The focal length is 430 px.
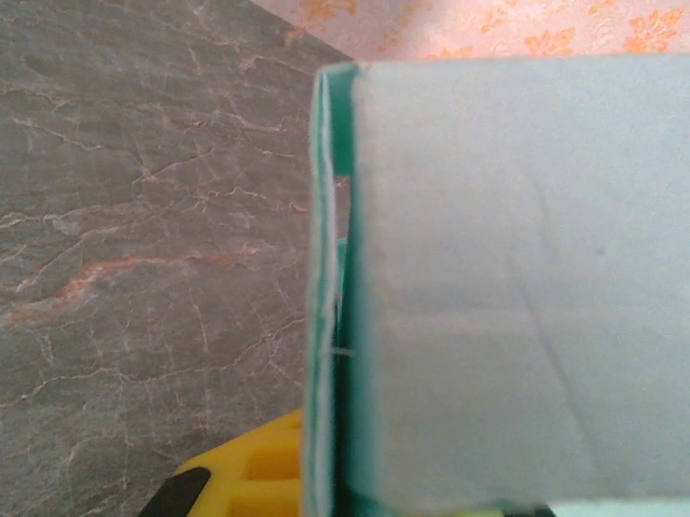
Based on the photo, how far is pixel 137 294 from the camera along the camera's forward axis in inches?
7.01

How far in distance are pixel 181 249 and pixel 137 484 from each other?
9.9cm

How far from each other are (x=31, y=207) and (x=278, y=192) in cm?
12.3

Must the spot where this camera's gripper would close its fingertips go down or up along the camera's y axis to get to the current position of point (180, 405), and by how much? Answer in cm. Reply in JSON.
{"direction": "down", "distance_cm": 2.3}

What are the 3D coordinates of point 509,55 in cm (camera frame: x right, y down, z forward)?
(16.3, -19.6, 40.5)

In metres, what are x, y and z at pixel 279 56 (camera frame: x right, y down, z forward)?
(-0.046, -0.157, 0.326)

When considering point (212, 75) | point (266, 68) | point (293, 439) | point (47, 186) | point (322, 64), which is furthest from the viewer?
point (322, 64)

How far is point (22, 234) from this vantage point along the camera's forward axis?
0.540ft

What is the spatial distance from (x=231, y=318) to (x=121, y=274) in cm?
5.0

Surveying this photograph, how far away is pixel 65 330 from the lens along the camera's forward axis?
0.515 feet

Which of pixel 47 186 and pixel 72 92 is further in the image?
pixel 72 92

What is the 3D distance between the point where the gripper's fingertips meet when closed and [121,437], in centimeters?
10.2

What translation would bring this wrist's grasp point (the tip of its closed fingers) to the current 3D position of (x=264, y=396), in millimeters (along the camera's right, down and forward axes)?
(-34, 26, 93)

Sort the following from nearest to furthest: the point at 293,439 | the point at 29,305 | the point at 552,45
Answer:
the point at 293,439 → the point at 29,305 → the point at 552,45

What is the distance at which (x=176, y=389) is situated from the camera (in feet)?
0.552

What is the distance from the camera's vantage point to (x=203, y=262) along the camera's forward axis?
20.3cm

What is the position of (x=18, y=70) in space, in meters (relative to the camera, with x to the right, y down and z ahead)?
(-0.151, -0.089, 0.198)

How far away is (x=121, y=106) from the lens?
0.220 m

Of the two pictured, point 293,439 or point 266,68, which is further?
point 266,68

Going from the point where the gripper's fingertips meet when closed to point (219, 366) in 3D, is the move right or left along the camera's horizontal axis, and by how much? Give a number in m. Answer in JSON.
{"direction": "left", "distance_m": 0.053}

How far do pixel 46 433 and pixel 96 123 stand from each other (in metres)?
0.144

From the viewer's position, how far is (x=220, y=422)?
0.171m

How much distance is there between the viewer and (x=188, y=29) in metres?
0.280

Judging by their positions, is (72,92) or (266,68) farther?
(266,68)

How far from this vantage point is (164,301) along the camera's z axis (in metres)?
0.183

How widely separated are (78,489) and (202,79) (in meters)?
0.228

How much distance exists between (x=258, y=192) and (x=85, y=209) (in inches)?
3.54
